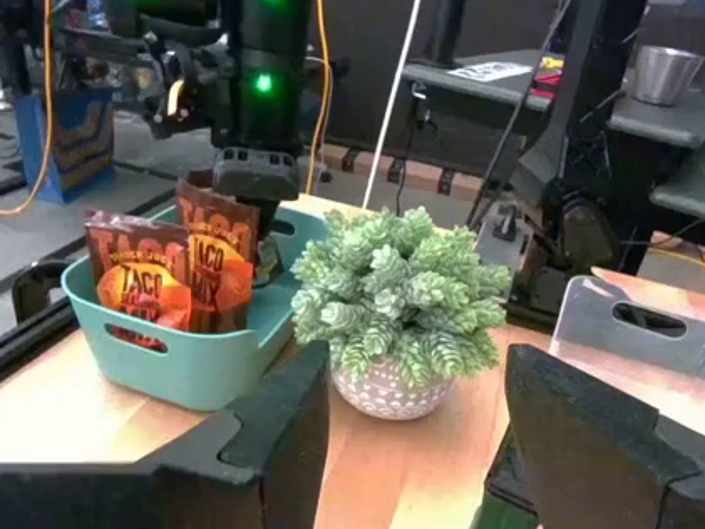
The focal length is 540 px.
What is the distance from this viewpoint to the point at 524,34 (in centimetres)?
241.2

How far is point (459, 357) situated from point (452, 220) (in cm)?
247.2

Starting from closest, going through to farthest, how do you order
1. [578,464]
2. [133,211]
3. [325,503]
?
[578,464]
[325,503]
[133,211]

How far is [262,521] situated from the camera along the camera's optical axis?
6.2 centimetres

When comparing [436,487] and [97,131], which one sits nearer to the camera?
[436,487]

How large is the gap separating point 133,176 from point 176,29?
2848 millimetres

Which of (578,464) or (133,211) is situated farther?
(133,211)

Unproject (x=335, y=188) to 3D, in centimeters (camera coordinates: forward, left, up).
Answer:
(290.4, 8.9, 40.4)

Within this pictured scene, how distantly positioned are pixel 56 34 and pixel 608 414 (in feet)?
7.852

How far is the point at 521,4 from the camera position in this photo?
2.364 m

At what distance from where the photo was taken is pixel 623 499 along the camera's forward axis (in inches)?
2.55

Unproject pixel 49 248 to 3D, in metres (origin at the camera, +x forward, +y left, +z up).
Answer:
(2.204, 1.232, 0.064)

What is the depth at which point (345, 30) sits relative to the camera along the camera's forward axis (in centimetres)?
266.2

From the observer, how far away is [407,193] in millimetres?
2956

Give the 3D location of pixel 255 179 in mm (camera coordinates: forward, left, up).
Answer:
(364, 65, 56)

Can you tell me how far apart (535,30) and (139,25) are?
94.78 inches

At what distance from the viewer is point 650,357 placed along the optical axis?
0.453 metres

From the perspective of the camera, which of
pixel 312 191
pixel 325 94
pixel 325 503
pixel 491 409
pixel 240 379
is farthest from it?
pixel 312 191

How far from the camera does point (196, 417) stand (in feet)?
1.220

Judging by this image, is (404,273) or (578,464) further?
(404,273)

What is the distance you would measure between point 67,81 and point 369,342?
2.760 meters

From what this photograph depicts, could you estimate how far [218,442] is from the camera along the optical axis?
2.57 inches

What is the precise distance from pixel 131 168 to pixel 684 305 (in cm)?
300.0
